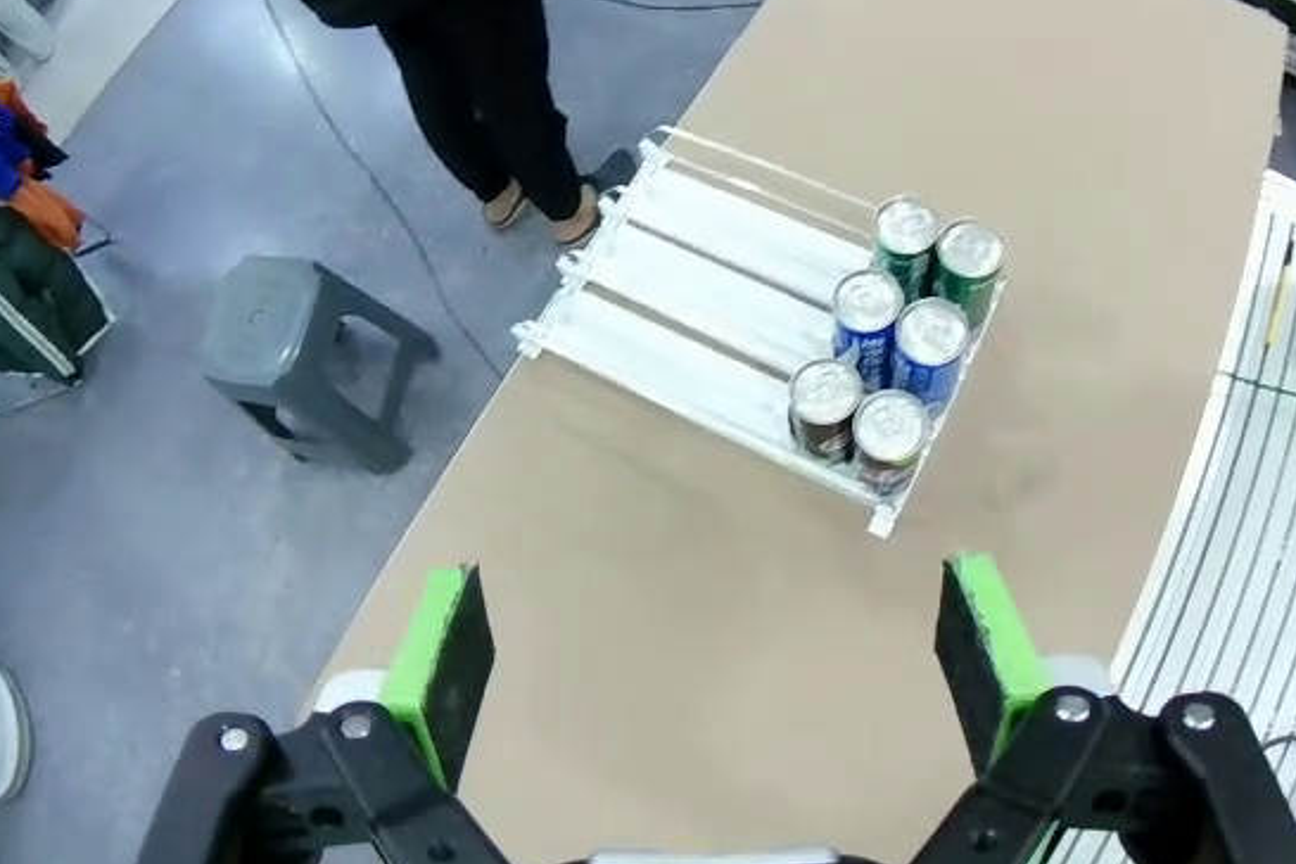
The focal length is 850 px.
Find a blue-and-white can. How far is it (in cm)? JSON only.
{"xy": [931, 328], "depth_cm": 59.7}
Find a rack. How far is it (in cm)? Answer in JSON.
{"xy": [694, 302], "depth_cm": 78.8}
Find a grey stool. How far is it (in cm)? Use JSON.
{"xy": [281, 309], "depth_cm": 144.3}
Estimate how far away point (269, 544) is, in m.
1.678
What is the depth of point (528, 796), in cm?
61.7
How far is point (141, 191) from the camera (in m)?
2.257
